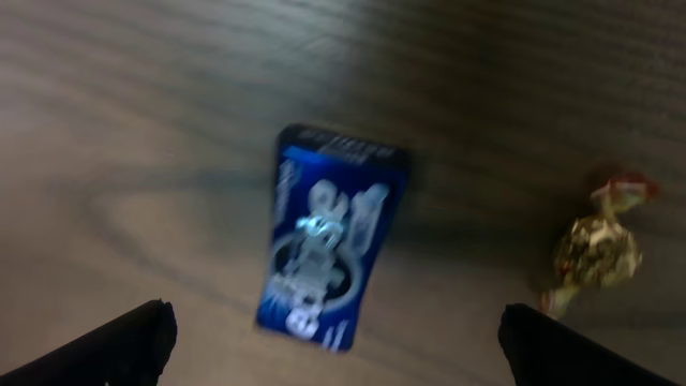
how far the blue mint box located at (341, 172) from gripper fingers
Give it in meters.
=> 0.037
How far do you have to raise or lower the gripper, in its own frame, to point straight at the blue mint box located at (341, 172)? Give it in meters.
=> up by 0.035
